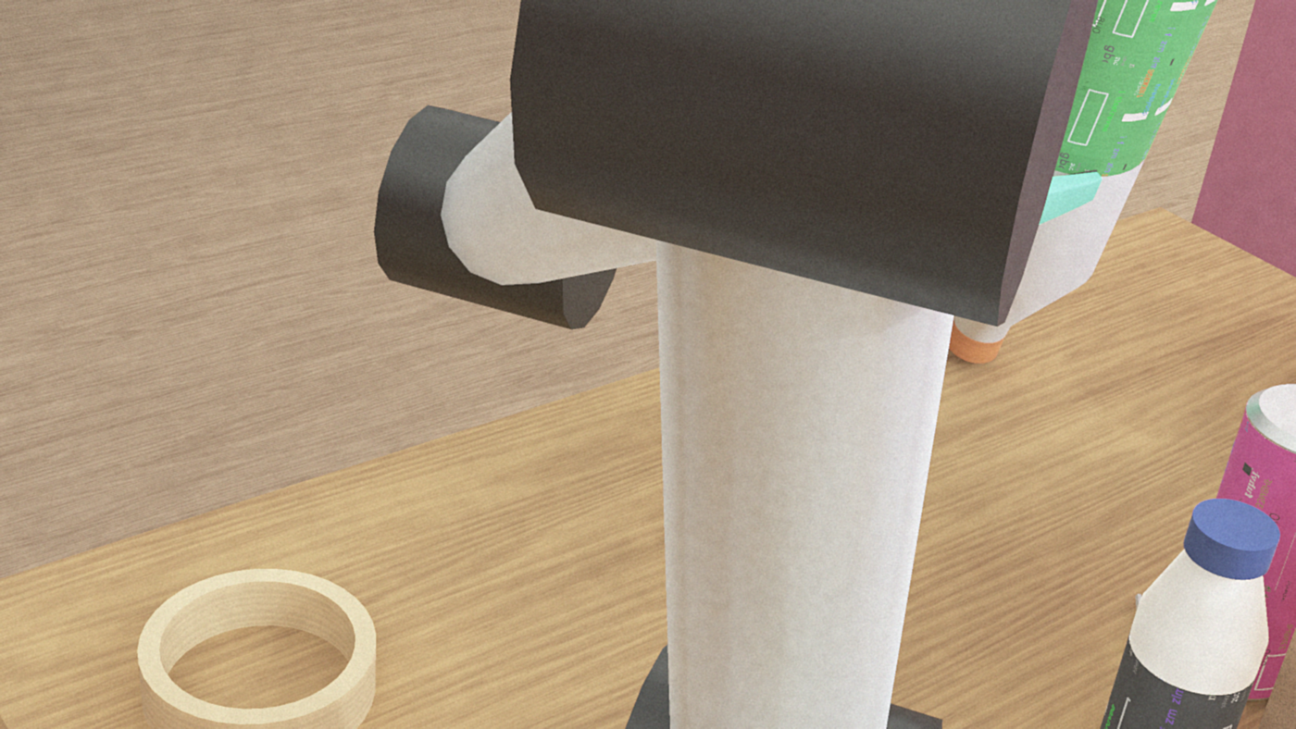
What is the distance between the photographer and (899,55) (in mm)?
266

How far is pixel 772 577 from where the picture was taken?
0.384 m

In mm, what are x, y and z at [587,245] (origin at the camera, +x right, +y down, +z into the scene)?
(-16, -32, 464)

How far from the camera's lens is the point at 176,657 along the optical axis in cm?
71.1

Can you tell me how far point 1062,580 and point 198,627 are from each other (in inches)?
15.37

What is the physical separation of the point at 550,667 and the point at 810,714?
1.026ft

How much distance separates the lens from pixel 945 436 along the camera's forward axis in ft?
2.980

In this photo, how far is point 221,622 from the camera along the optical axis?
0.726 meters

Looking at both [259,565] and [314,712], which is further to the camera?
[259,565]

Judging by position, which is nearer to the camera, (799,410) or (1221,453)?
(799,410)

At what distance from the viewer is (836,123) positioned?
0.893ft

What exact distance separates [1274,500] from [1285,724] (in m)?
0.090

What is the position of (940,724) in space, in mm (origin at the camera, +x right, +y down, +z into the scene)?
(88, 108, 521)

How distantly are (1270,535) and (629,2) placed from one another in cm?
41.1

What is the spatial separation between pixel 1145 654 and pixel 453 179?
31.6cm

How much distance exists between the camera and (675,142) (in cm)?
28.4

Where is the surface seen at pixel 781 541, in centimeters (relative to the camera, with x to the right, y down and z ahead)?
(2.9, 3.8, 37.3)

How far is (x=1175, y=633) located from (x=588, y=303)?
276mm

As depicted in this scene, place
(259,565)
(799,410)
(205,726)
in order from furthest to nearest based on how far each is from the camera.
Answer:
1. (259,565)
2. (205,726)
3. (799,410)

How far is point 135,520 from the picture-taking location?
1835 millimetres

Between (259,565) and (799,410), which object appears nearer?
(799,410)

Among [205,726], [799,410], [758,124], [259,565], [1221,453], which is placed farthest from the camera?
[1221,453]

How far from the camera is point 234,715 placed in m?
0.655
